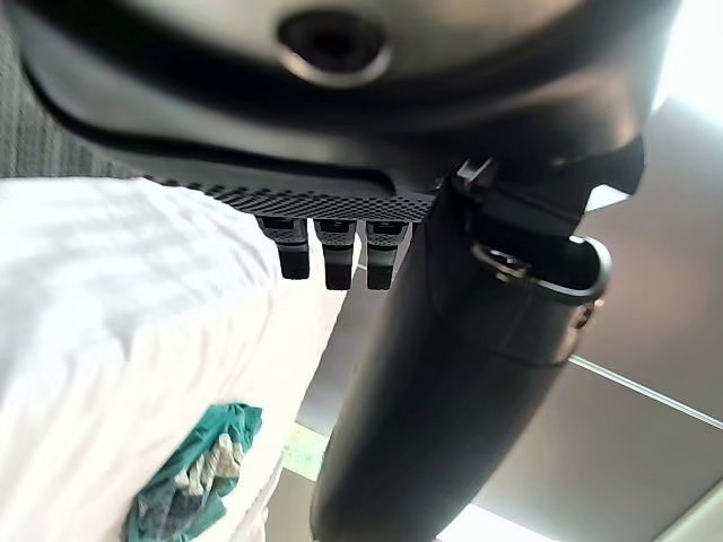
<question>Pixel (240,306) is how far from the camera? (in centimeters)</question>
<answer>44.2cm</answer>
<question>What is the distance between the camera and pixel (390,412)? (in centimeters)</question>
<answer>6.8cm</answer>
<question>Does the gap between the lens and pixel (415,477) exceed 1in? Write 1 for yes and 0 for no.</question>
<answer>1</answer>
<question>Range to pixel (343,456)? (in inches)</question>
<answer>3.0in</answer>
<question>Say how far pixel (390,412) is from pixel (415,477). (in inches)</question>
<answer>0.6in</answer>
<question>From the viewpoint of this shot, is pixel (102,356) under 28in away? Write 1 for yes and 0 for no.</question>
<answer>1</answer>
